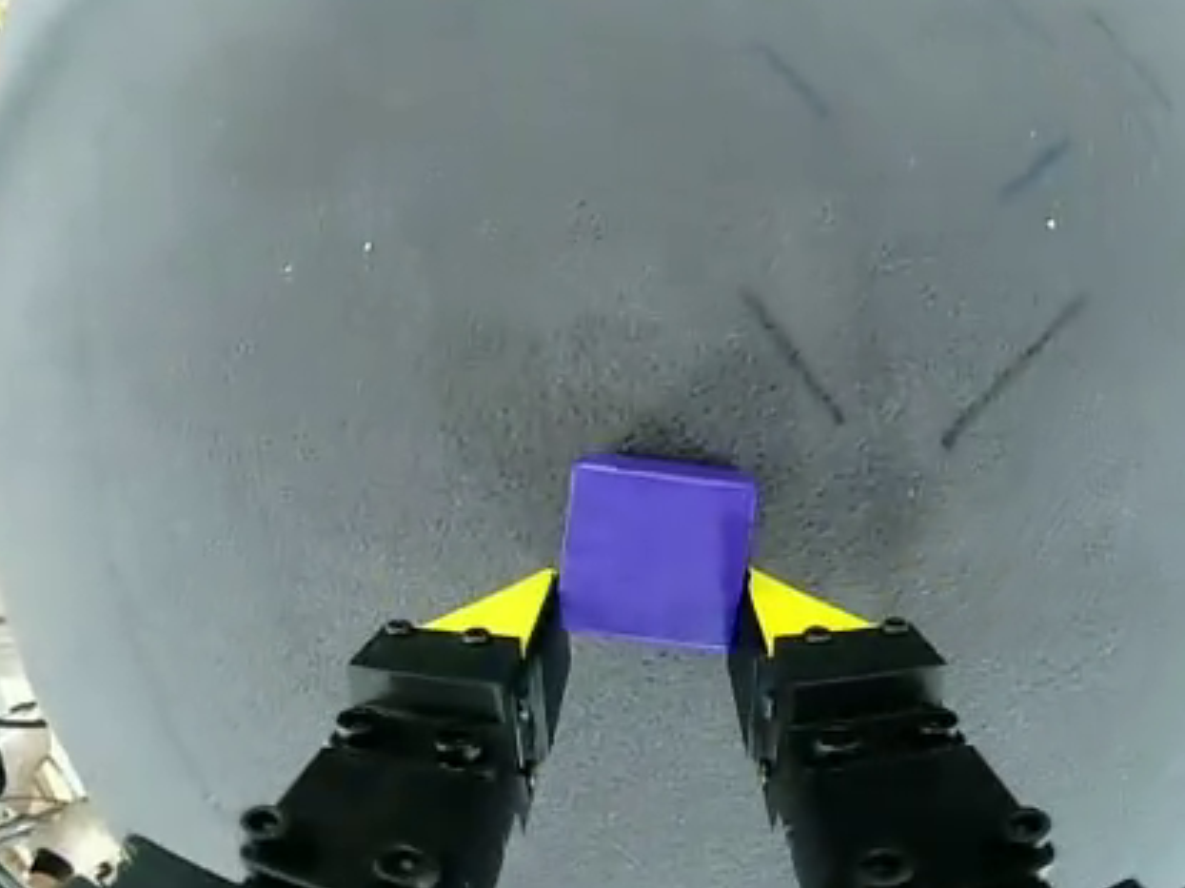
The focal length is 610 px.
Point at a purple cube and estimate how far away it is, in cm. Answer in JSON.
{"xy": [658, 546], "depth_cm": 9.2}
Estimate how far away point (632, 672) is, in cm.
11.7
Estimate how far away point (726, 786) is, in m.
0.11
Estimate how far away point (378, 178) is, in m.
0.14
